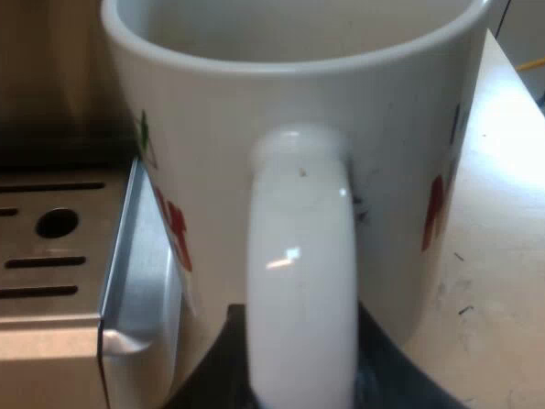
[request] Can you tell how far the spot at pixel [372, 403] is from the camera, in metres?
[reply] Maybe 0.074 metres.
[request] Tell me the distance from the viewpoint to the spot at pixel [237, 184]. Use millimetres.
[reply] 116 millimetres, roughly.
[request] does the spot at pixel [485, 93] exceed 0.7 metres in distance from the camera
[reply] Nope
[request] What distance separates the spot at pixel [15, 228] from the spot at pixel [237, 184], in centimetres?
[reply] I'd say 18.9 centimetres.
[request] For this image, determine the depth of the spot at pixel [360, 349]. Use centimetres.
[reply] Somewhere near 8.4 centimetres.
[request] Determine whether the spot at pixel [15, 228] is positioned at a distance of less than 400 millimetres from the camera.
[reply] Yep
